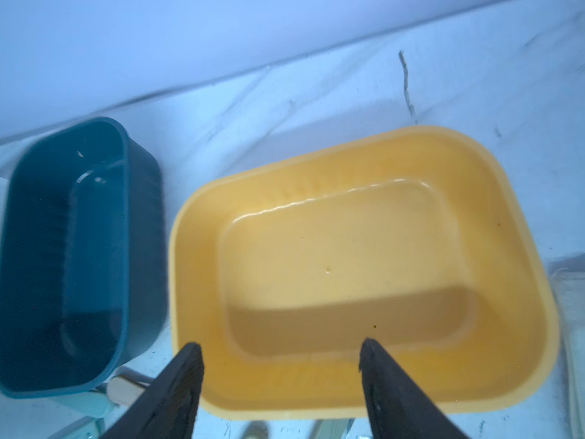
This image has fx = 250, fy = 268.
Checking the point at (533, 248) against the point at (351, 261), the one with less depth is the point at (533, 248).
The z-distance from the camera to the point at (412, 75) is 0.257 m.
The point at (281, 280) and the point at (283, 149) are 0.131 m apart.
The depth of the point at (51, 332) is 0.265 m.
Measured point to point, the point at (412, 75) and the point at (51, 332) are 0.472 m apart.
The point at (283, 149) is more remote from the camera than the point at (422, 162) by 0.061 m.
